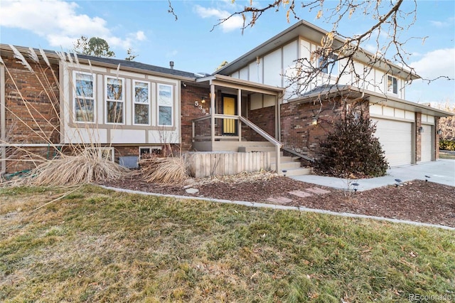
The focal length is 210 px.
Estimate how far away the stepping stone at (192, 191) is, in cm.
446.5
